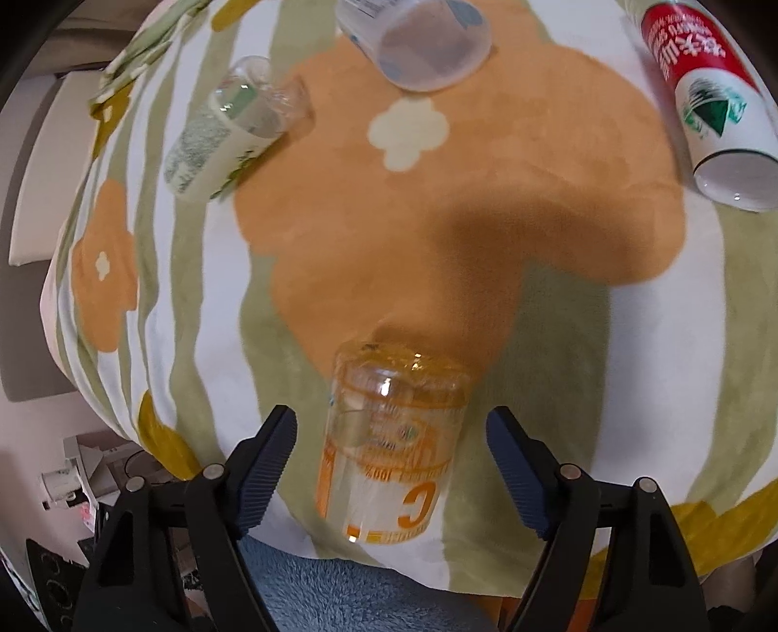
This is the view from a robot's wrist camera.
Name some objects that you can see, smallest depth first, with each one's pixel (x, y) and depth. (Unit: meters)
1. clear orange plastic bottle: [394, 424]; 0.102 m
2. clear green plastic bottle: [246, 113]; 0.126 m

